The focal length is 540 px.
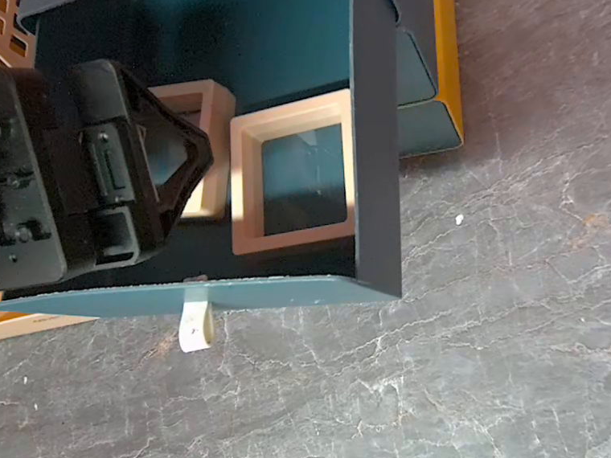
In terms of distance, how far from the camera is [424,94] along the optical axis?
0.338 meters

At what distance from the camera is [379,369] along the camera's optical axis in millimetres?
397

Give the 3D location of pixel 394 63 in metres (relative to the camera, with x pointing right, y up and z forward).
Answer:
(0.045, 0.075, 0.261)

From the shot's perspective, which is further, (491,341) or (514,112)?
(514,112)

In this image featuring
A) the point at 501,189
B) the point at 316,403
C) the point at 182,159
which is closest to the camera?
the point at 182,159

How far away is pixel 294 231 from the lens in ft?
0.905

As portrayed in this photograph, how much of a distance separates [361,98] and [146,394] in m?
0.360

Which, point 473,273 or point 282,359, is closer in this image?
point 473,273

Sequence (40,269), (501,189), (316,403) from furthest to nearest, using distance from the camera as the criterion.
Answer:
(316,403), (501,189), (40,269)

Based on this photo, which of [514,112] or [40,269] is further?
[514,112]

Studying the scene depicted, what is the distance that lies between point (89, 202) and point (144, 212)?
0.018m

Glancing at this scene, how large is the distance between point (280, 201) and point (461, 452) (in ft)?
0.674

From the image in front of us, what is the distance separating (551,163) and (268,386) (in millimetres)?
270

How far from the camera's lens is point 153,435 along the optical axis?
475 mm

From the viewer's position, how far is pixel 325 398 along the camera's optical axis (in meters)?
0.411

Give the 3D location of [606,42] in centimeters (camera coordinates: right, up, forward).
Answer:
(23.0, 13.3, 37.8)

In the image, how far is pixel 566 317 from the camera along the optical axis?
34.2 centimetres

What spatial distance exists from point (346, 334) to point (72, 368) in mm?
271

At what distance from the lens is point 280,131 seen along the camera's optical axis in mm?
294

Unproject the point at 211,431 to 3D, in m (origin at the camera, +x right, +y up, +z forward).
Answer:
(-0.070, -0.151, 0.450)

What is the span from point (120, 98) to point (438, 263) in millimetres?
259

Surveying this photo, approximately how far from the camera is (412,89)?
0.333 m

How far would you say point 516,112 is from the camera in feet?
1.310
